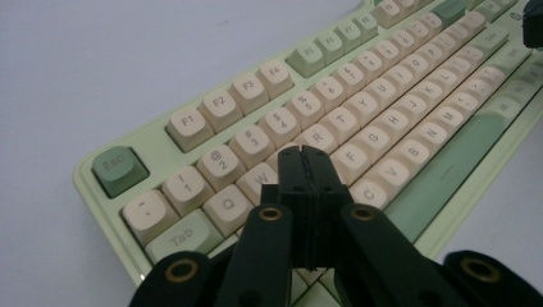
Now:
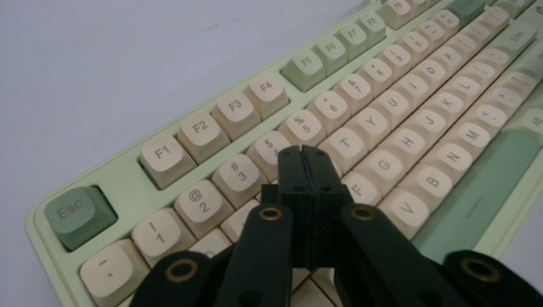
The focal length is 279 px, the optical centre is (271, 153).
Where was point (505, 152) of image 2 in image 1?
[475, 131]
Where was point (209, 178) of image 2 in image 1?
[227, 143]
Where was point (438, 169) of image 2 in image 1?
[418, 142]
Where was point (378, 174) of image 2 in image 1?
[368, 145]
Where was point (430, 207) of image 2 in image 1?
[411, 172]
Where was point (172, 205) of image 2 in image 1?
[195, 164]
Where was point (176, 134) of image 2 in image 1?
[198, 107]
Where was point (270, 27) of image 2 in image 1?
[275, 24]
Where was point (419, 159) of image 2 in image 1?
[404, 134]
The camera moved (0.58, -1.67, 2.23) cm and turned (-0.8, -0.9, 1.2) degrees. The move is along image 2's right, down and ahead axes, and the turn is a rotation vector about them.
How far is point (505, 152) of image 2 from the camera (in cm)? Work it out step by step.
In image 1: (475, 131)
Lens distortion: small
With the camera's turn undone = (475, 131) rotated by (0.8, 0.9, -1.2) degrees = (482, 122)
Shift in y = 122 − 152 = -30 px
Pixels from centre = 122 − 153 = -31 px
Depth = (focal length × move down − pixels from centre × move ahead) ÷ shift = (279 × (-1.67) − (-31) × 2.23) ÷ (-30) = (-465.93 − (-69.13)) ÷ (-30) = -396.8 ÷ (-30) = 13.2 cm
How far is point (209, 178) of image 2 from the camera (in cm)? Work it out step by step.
In image 1: (227, 143)
Lens distortion: small
With the camera's turn undone = (227, 143) rotated by (0.8, 0.9, -1.2) degrees = (231, 140)
Shift in y = 140 − 178 = -38 px
Pixels from centre = 140 − 153 = -13 px
Depth = (focal length × move down − pixels from centre × move ahead) ÷ shift = (279 × (-1.67) − (-13) × 2.23) ÷ (-38) = (-465.93 − (-28.99)) ÷ (-38) = -436.94 ÷ (-38) = 11.5 cm
